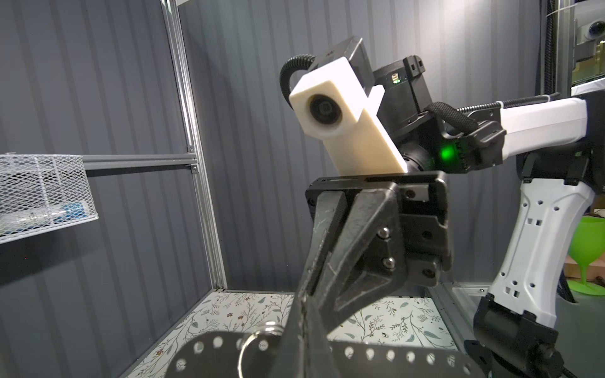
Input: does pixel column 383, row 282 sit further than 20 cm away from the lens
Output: No.
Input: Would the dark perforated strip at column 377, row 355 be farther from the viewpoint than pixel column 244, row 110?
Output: No.
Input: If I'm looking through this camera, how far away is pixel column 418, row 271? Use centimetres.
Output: 14.1 cm.
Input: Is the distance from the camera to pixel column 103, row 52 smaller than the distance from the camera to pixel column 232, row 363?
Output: No.
